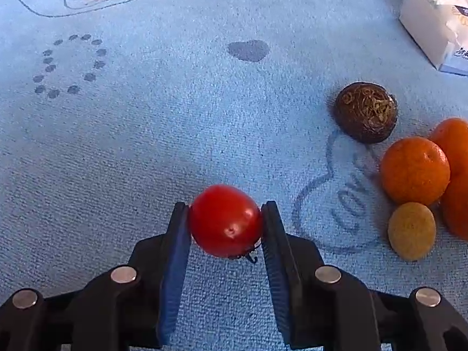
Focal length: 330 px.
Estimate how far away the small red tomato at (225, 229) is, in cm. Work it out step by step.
Actual size ~ 2.5 cm
Edges: (225, 185), (225, 257)
Size in pixels = 257 - 185 = 72 px
Depth = focal length * actual size / size in pixels = 330 * 2.5 / 72 = 11.5 cm
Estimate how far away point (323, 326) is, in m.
0.062
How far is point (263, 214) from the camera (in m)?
0.112
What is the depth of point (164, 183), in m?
0.156
